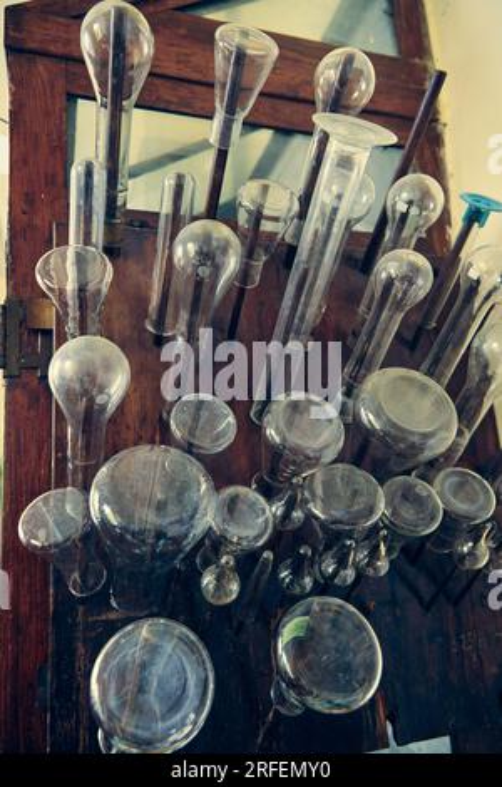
What depth would a depth sensor at the camera report for the glass bulb at <87, 399> in m? No need to be exact. Answer in JSON.
Answer:
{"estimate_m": 0.95}
Which one is more in the foreground, the point at <54, 265> or the point at <32, 62>? Answer in JSON.
Answer:
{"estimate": "point at <54, 265>"}
If I drew a straight line from the vintage laboratory glassware at <325, 231> to the glass bulb at <87, 399>, how long would it be in m? No need to be exact. Answer in JSON.
Answer:
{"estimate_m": 0.31}
